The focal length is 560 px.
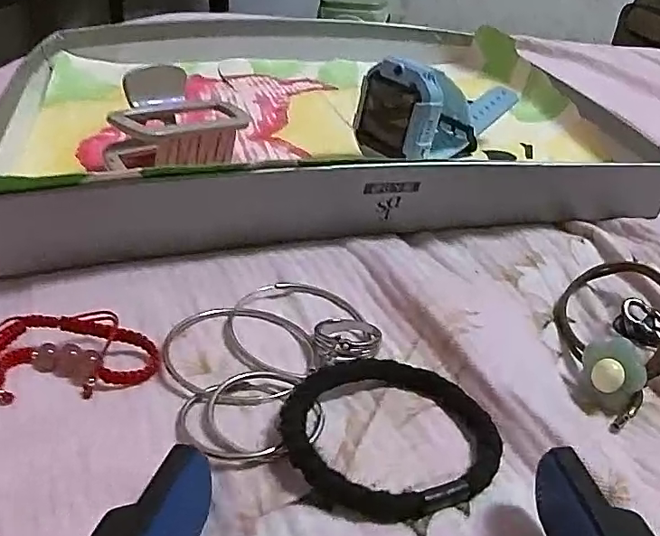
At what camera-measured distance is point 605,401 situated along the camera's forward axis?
16.1 centimetres

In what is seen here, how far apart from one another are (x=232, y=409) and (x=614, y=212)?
223mm

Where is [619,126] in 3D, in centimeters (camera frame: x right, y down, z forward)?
(18.0, -9.2, 30.9)

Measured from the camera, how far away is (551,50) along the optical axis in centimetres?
56.6

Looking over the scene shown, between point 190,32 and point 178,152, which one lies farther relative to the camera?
point 190,32

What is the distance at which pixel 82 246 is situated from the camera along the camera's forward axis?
0.186 meters

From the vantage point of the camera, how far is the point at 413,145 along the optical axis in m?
0.245

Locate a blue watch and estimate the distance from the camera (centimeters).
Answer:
(409, 110), 23.9 centimeters

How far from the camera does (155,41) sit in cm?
37.2

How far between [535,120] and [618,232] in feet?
0.440

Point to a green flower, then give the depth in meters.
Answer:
(609, 367), 0.166 meters

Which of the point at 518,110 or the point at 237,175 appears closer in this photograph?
the point at 237,175

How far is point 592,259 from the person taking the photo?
0.749 ft

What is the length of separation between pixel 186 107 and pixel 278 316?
0.390ft

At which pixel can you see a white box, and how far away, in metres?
[328, 211], 0.210 metres

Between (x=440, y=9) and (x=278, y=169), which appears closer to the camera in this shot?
(x=278, y=169)

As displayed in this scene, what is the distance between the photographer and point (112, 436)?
0.411 ft

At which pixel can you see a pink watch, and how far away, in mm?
(183, 132), 212 mm

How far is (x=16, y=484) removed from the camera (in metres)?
0.109

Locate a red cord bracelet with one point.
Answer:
[66, 360]

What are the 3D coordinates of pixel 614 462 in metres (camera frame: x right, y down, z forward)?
(0.078, 0.053, 0.132)

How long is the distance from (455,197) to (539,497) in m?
0.142

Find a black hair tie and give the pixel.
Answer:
[391, 443]
